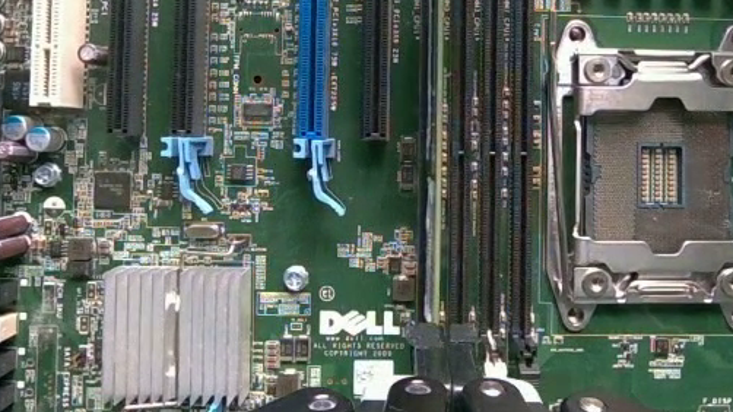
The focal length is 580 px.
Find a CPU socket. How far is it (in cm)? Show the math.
Location: (660, 167)
Edges: (661, 51), (661, 303)
Span in pixels = 303 - 51 = 252 px
True span ≈ 8.4 cm
Depth = focal length * true span / span in pixels = 580 * 8.4 / 252 = 19.3 cm
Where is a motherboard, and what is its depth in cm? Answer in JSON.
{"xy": [346, 65], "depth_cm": 19.5}
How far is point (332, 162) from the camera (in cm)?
19.4
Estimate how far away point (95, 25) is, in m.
0.19
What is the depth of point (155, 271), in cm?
18.4
